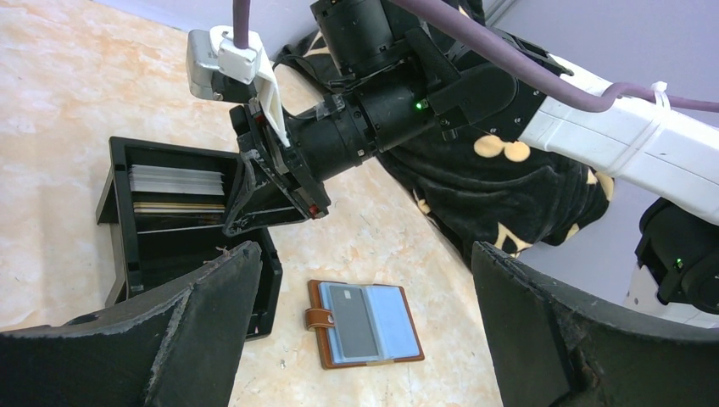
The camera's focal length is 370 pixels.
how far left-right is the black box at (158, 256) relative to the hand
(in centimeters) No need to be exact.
left by 19 cm
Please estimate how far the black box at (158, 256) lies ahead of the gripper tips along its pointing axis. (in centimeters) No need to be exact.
approximately 9 cm
